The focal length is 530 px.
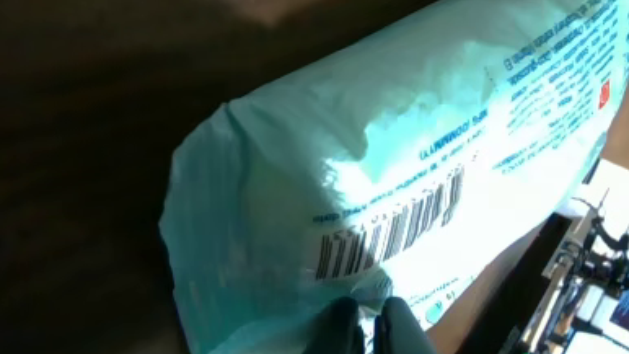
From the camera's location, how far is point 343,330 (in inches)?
3.15

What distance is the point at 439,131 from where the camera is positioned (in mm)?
93

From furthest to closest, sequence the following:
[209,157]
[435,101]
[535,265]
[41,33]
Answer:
1. [535,265]
2. [435,101]
3. [209,157]
4. [41,33]

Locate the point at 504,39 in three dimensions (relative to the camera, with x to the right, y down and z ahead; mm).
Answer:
(38, -27, 101)

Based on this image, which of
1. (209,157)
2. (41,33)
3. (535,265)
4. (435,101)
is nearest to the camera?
(41,33)

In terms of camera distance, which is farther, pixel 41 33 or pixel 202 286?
pixel 202 286

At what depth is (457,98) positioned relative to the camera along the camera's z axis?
0.095 m

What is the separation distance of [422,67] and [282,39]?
3.3 cm

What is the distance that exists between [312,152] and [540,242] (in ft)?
1.550

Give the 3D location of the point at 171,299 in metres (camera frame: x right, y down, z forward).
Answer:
(-0.019, 0.016, 0.075)

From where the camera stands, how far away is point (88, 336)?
6.4 cm

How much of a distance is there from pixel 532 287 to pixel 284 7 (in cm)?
43.9

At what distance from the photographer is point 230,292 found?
82 mm

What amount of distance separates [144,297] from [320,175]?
28 millimetres

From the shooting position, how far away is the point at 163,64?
0.176ft

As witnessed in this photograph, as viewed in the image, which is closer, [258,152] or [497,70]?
[258,152]

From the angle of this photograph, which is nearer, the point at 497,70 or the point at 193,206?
the point at 193,206

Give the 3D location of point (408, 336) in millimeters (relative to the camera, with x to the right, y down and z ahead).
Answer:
(14, 23, 78)

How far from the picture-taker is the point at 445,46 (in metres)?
0.094

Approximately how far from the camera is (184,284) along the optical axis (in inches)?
2.96

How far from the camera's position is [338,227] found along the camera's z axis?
84 mm
